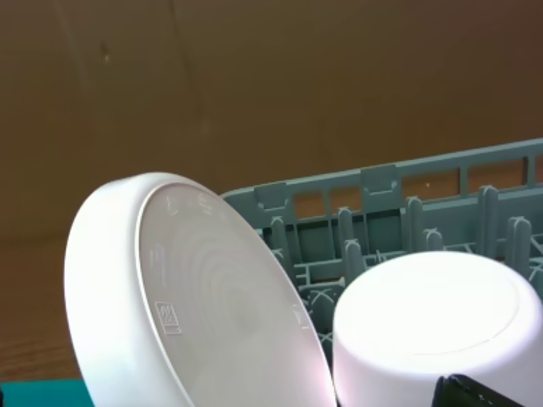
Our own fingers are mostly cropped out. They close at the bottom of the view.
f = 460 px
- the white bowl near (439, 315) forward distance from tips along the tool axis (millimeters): 112
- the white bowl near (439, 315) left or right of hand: right
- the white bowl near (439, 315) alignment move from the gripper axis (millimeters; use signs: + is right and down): (106, 57)
